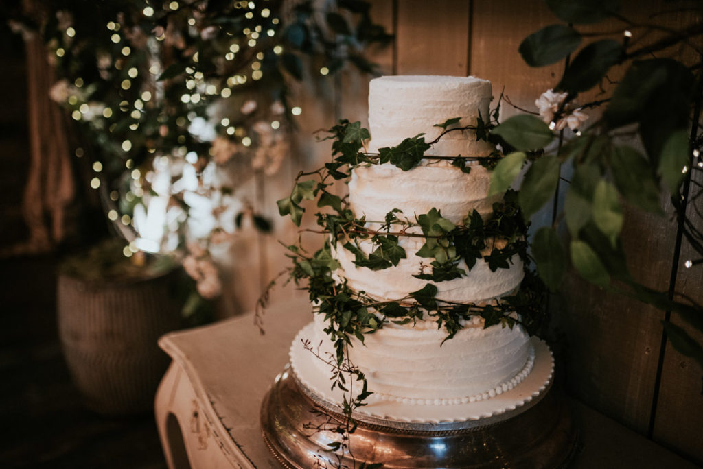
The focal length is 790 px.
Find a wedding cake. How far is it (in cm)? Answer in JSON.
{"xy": [422, 345], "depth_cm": 97.5}
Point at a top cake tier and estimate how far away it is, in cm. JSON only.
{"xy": [428, 110], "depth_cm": 96.5}
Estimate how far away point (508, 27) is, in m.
1.263
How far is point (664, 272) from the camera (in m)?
1.103
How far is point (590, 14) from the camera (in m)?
0.772
